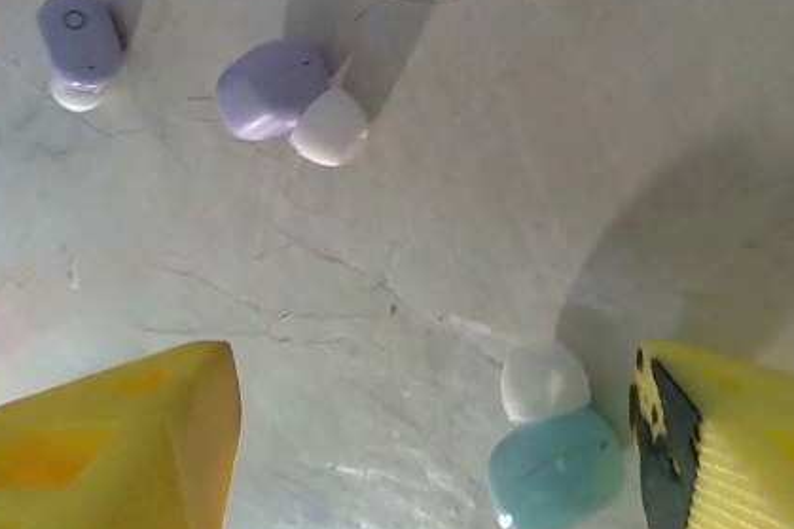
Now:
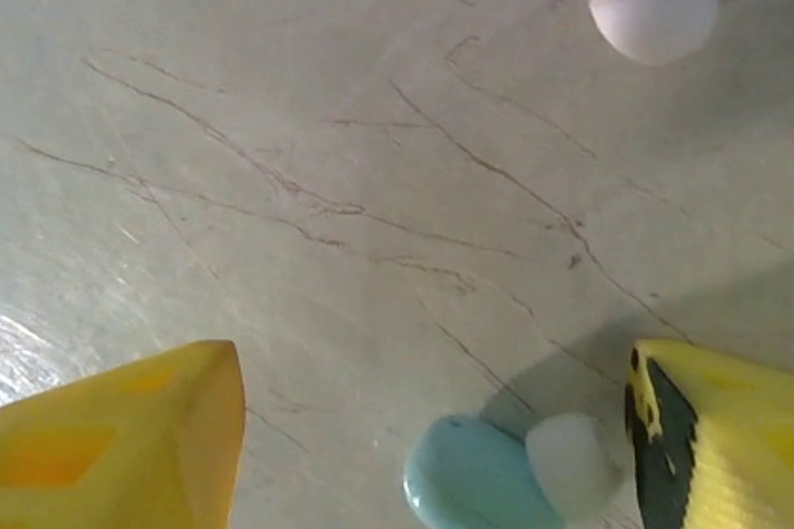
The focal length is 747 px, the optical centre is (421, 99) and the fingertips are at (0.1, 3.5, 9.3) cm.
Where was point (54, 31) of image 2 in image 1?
[133, 249]
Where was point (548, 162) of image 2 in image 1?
[353, 244]
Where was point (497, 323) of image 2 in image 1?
[378, 369]
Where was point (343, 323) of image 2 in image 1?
[311, 397]
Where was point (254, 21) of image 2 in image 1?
[204, 208]
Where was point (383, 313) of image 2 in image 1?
[326, 382]
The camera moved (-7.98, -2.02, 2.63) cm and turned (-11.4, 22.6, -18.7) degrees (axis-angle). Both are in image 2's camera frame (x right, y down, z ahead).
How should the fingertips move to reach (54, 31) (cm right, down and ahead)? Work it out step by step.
Match in image 1: (133, 249)
Lens distortion: small
With the camera's turn undone = (133, 249) rotated by (11.4, -22.6, 18.7) degrees = (-303, -65)
Shift in x = -303 − 54 = -357 px
Pixels from centre = -303 − 421 = -724 px
Depth = (focal length × move right − pixels from centre × move ahead) / shift = (747 × (-7.98) − (-724) × 2.63) / (-357) = (-5961.06 − (-1904.12)) / (-357) = -4056.94 / (-357) = 11.4 cm
Right of the camera = (x − centre x) × depth / focal length = (54 − 421) × 11.4 / 747 = -5.6 cm
Down from the camera = (y − centre y) × depth / focal length = (31 − 99) × 11.4 / 747 = -1.0 cm
From the fingertips = (right, down, depth) − fingertips = (-5.6, -1.0, 11.4) − (0.1, 3.5, 9.3) = (-5.7, -4.5, 2.1) cm
If I closed now, would that point be between the fingertips? no
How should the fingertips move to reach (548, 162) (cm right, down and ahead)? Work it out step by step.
Match in image 1: (353, 244)
Lens distortion: small
With the camera's turn undone = (353, 244) rotated by (11.4, -22.6, 18.7) degrees = (11, 18)
Shift in x = 11 − 548 = -537 px
Pixels from centre = 11 − 421 = -410 px
Depth = (focal length × move right − pixels from centre × move ahead) / shift = (747 × (-7.98) − (-410) × 2.63) / (-537) = (-5961.06 − (-1078.3)) / (-537) = -4882.76 / (-537) = 9.1 cm
Right of the camera = (x − centre x) × depth / focal length = (548 − 421) × 9.1 / 747 = 1.5 cm
Down from the camera = (y − centre y) × depth / focal length = (162 − 99) × 9.1 / 747 = 0.8 cm
From the fingertips = (right, down, depth) − fingertips = (1.5, 0.8, 9.1) − (0.1, 3.5, 9.3) = (1.4, -2.7, -0.2) cm
If I closed now, would that point be between the fingertips? no
